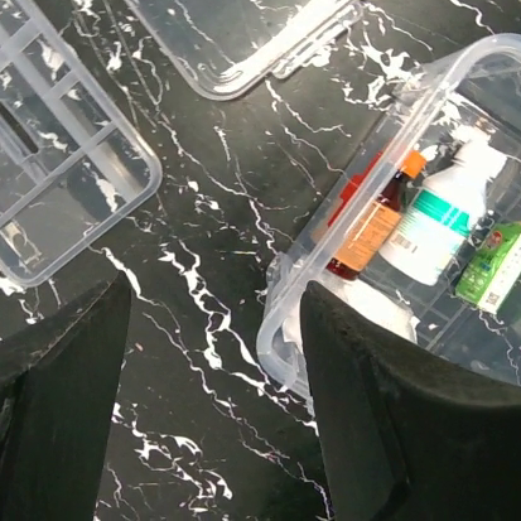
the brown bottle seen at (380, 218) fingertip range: 215 millimetres
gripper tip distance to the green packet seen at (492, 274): 275 millimetres
